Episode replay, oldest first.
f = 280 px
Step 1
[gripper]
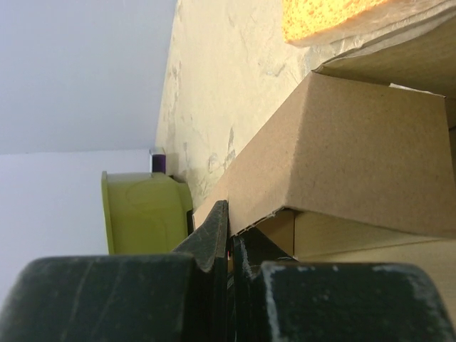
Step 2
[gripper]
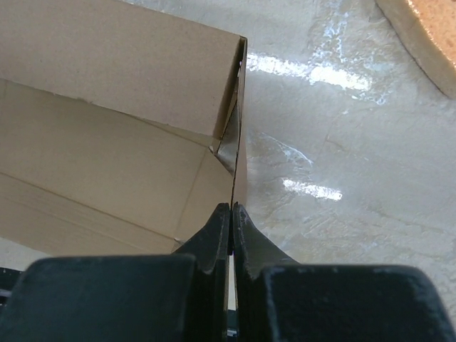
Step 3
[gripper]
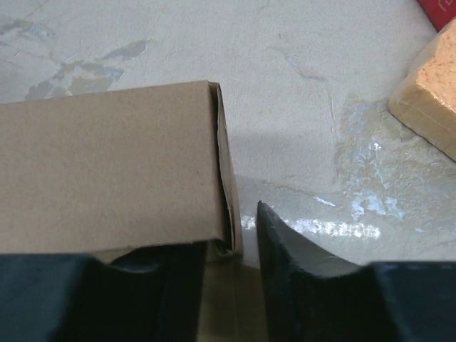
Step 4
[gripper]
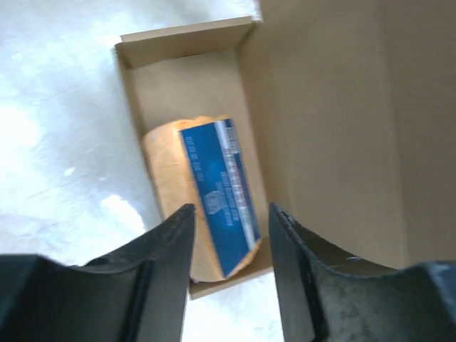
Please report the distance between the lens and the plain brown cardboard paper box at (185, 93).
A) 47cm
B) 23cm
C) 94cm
B
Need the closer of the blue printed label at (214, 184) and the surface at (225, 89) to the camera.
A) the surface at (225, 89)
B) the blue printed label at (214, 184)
B
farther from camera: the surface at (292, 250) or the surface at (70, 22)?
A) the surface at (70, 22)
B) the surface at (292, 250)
A
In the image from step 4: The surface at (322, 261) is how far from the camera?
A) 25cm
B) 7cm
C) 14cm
B
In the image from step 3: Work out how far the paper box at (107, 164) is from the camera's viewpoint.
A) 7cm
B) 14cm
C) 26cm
A
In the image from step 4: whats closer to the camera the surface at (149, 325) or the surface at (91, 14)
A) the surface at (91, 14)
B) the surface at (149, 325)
B
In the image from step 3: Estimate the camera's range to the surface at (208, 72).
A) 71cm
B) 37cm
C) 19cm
C
